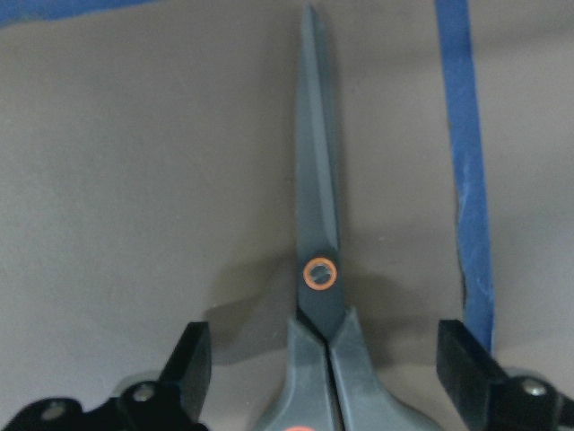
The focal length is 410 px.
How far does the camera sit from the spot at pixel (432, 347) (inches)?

Looks like 5.9 inches.

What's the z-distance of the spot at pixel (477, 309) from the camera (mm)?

That's 148 millimetres.

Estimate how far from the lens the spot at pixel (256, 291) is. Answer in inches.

The camera is 5.8 inches from the spot at pixel (256, 291).

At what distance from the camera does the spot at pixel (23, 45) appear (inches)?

I'd say 5.2 inches.

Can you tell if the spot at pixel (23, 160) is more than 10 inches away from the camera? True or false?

false

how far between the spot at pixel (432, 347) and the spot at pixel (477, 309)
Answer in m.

About 0.021 metres.

